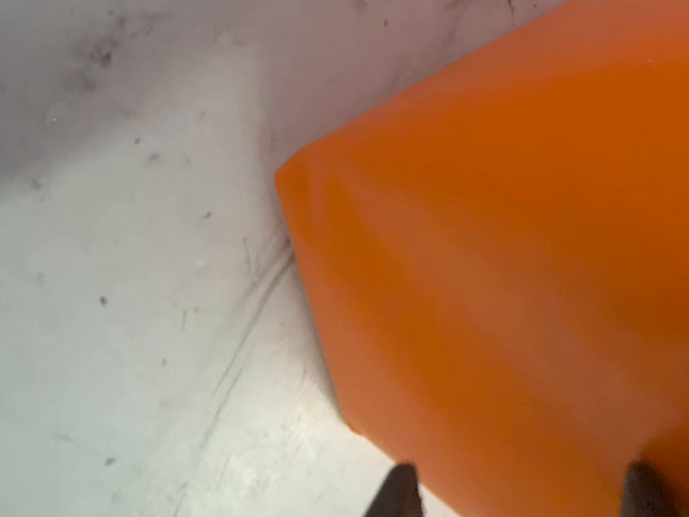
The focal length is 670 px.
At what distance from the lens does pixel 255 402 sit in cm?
17.9

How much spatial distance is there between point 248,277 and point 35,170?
47mm

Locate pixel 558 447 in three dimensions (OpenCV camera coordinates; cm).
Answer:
(3.4, 2.8, 10.9)

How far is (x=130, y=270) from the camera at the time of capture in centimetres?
16.0

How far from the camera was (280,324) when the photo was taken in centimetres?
17.6

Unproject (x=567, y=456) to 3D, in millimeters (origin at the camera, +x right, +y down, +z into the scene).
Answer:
(35, 29, 108)

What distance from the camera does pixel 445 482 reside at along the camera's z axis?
0.496 ft

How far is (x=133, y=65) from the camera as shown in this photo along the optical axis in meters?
0.150

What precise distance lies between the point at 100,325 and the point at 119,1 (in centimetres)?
6.2

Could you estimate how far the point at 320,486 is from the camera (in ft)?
0.627

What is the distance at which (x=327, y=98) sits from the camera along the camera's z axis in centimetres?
16.8

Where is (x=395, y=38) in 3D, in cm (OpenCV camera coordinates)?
(1.3, -5.3, 17.2)

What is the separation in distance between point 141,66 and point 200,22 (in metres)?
0.015

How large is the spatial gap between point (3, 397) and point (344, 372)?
66 mm

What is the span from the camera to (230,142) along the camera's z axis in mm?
162

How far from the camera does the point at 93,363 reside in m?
0.162

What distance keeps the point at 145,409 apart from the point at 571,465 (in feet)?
0.315
